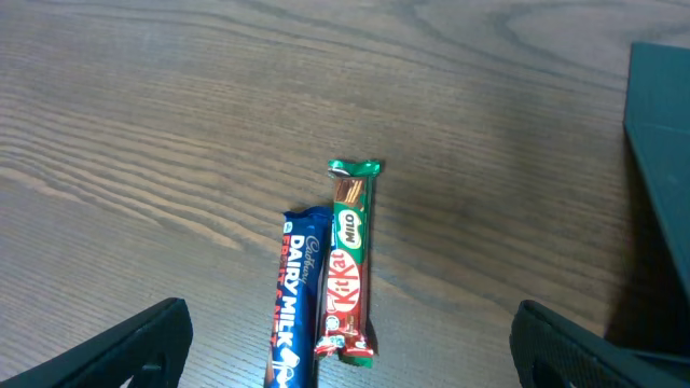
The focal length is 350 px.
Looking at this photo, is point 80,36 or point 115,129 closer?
point 115,129

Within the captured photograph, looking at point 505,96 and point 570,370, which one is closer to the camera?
point 570,370

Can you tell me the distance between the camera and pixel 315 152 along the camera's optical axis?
28.9 centimetres

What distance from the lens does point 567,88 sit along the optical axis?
0.278 metres

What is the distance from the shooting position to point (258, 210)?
27.9 cm

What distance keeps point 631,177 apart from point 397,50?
207 mm

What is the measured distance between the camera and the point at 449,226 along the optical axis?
0.257 metres

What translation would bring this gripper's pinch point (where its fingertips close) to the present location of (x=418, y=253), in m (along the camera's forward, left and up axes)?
(0.158, -0.053, -0.009)

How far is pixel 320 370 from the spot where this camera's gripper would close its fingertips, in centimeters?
16.7

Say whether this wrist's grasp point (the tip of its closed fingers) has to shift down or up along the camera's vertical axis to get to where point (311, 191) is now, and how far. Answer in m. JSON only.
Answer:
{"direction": "up", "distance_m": 0.037}

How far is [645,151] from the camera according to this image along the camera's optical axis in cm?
24.0

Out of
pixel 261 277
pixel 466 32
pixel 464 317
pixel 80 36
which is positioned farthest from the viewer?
pixel 80 36

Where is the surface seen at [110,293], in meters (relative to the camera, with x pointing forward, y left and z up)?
(0.274, 0.187, -0.078)

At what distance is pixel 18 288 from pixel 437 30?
0.417 meters

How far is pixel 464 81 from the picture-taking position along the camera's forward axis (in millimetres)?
292

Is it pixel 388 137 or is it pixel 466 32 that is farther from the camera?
pixel 466 32

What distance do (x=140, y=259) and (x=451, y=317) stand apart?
0.796ft

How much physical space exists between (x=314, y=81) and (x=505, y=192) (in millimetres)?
184

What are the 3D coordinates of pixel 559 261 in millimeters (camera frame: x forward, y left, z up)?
(240, -146, -46)

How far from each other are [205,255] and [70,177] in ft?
0.515

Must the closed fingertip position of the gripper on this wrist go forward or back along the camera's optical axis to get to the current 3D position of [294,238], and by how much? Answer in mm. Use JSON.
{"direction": "forward", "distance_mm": 151}

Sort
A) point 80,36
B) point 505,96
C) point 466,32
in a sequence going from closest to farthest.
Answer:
point 505,96
point 466,32
point 80,36

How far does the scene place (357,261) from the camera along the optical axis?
23.7 cm

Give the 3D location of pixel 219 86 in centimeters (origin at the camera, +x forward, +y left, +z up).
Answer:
(32.2, 11.8, 10.0)

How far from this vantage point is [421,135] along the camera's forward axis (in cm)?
28.2

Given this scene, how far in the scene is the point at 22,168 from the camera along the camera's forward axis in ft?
1.057

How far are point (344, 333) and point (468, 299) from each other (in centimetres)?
8.8
